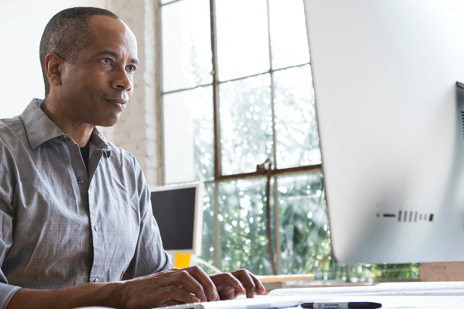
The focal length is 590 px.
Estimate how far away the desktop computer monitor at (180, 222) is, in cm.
252.9
